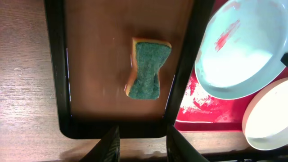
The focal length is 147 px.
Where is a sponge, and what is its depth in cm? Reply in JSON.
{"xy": [148, 68], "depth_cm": 21.4}
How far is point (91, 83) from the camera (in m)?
0.237
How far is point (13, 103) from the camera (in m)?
0.233
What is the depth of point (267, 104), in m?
0.324
